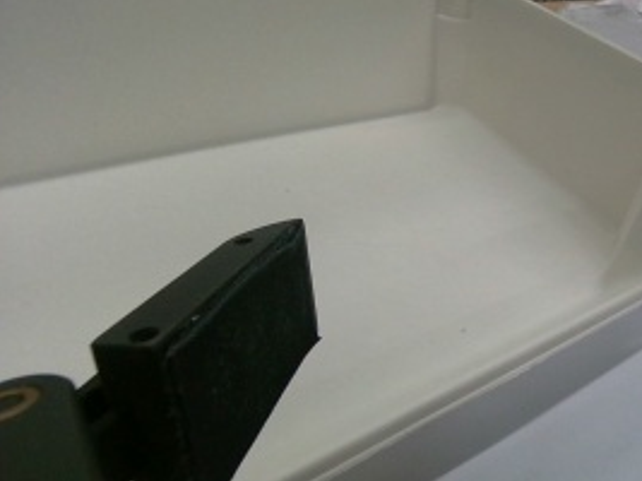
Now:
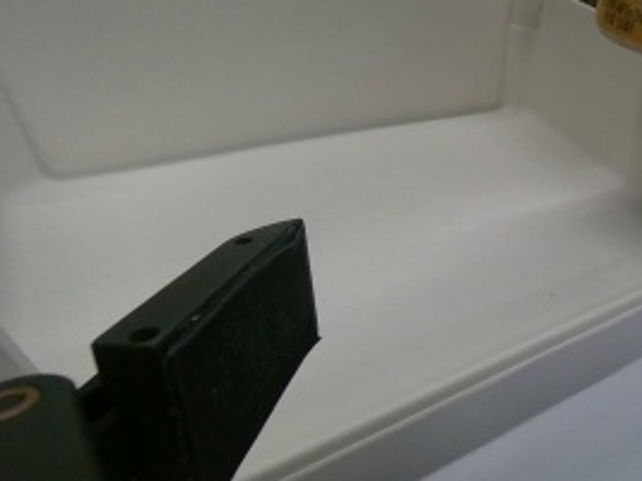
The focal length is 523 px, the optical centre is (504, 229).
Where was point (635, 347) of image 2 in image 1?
[556, 388]
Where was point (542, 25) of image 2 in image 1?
[474, 15]
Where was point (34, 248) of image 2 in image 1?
out of view
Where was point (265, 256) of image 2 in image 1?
on the gripper
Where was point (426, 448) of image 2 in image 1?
out of view
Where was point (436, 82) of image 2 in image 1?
[356, 80]
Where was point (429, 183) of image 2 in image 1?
[340, 196]
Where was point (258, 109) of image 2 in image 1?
[141, 113]
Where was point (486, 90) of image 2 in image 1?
[417, 87]
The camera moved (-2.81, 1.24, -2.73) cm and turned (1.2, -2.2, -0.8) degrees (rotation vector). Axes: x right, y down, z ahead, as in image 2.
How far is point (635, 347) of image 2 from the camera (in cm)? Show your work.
Match in image 1: (556, 388)
Lens distortion: small
Without the rotation = (556, 388) rotated by (-1.2, 2.2, 0.8) degrees = (574, 402)
Disparity in x = 574 - 635 = -61 px
Pixels from centre = 574 - 504 = 70 px
Depth = (focal length × move right - pixels from centre × move ahead) / disparity = (523 × (-2.81) - 70 × (-2.73)) / (-61) = (-1469.63 - (-191.1)) / (-61) = -1278.53 / (-61) = 21.0 cm
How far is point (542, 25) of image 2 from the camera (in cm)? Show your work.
Match in image 1: (474, 15)
Lens distortion: small
Without the rotation = (474, 15) rotated by (-1.2, 2.2, 0.8) degrees = (497, 28)
Disparity in x = 497 - 542 = -45 px
Pixels from centre = 497 - 504 = -7 px
Depth = (focal length × move right - pixels from centre × move ahead) / disparity = (523 × (-2.81) - (-7) × (-2.73)) / (-45) = (-1469.63 - 19.11) / (-45) = -1488.74 / (-45) = 33.1 cm
